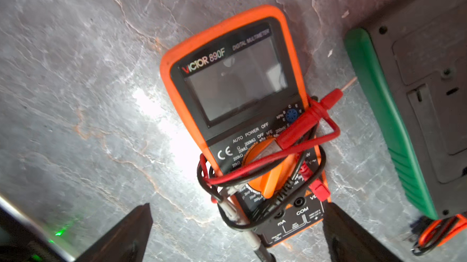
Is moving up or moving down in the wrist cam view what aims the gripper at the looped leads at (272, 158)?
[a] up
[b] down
a

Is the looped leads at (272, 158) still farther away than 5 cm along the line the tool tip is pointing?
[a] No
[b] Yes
a

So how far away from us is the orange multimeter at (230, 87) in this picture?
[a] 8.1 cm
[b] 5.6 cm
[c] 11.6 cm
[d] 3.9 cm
c

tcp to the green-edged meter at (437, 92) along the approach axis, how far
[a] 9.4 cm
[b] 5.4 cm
b

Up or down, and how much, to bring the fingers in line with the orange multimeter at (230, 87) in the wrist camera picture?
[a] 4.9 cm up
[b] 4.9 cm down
a

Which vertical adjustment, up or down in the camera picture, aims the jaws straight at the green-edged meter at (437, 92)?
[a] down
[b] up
b

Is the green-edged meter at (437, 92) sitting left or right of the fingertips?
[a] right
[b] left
a

